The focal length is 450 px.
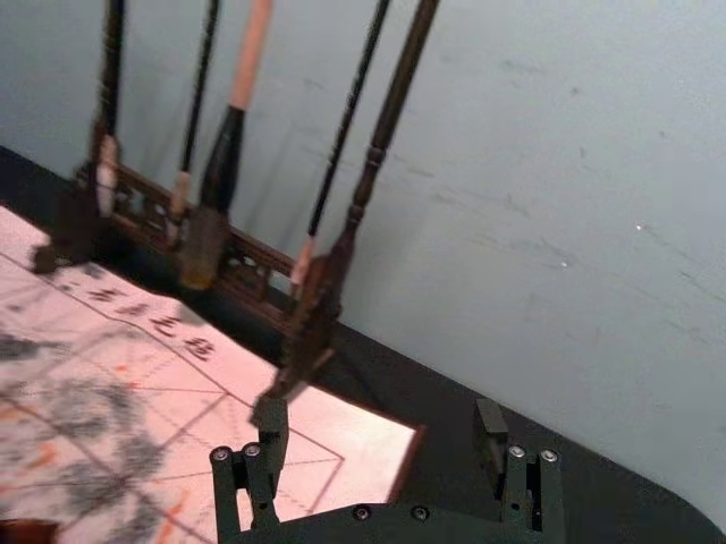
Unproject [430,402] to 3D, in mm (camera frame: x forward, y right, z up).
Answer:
(399, 63, -117)

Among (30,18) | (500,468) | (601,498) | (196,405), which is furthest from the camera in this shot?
(30,18)

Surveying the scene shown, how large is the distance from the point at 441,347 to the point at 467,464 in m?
0.120

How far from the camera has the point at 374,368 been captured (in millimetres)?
420

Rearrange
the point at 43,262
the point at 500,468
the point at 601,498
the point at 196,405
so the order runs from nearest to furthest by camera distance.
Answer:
the point at 500,468, the point at 196,405, the point at 601,498, the point at 43,262

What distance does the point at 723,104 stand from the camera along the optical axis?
31.9 centimetres

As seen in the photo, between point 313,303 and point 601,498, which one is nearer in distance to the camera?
point 313,303

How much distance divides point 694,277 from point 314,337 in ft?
0.996

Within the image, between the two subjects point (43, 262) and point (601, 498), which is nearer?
point (601, 498)

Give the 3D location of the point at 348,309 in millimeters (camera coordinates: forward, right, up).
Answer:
(467, -12, -39)

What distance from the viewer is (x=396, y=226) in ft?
1.404

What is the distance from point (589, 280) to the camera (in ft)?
1.244

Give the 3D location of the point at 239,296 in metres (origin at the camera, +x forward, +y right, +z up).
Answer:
(0.358, -0.096, -0.019)

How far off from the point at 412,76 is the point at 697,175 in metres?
0.239

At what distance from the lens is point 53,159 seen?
0.569 meters

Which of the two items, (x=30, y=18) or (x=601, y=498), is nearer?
(x=601, y=498)

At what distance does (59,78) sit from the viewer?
0.536m

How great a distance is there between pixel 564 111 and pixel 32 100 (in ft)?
2.035

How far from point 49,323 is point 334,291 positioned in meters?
0.227

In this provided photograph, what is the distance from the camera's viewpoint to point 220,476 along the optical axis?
0.130m

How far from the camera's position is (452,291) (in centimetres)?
42.4

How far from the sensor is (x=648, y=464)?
1.309ft

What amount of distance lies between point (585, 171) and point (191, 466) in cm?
36.3
